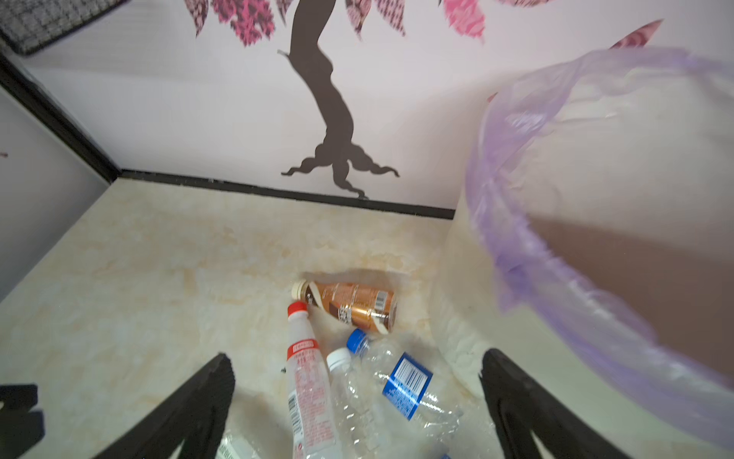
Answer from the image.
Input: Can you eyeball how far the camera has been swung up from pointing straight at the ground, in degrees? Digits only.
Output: 34
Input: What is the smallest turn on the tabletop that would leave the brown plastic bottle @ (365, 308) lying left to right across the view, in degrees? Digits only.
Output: 17
